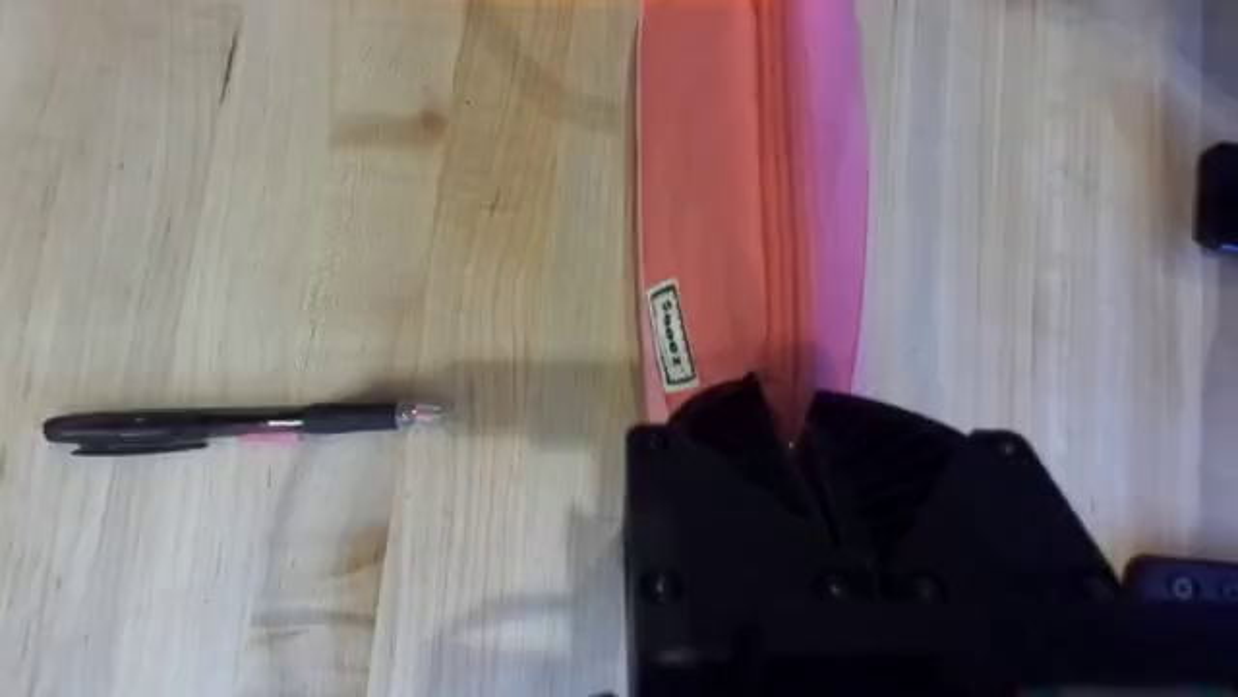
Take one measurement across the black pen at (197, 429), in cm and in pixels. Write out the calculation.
True span: about 13.9 cm
Opposite edges: (45, 437), (433, 418)
Span in the image = sqrt((433 - 45)^2 + (437 - 418)^2) = 388 px
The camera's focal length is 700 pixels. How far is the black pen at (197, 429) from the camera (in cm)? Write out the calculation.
Depth = focal length * true span / span in the image = 700 * 13.9 / 388 = 25.1 cm
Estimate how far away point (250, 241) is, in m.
0.280
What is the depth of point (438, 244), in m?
0.283
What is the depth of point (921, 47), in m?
0.305
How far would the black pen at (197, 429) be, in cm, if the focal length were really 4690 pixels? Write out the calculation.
Depth = focal length * true span / span in the image = 4690 * 13.9 / 388 = 168.0 cm
